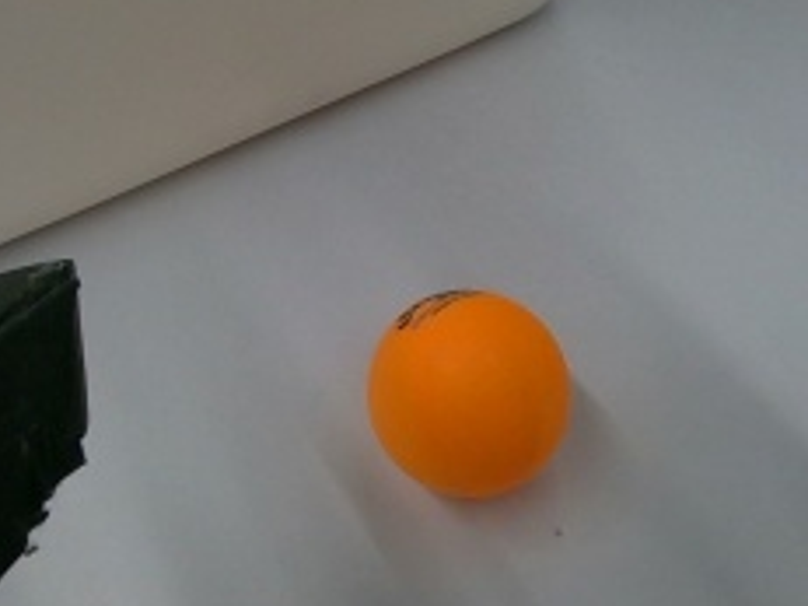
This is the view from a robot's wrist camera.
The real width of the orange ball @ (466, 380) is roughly 1.5in.
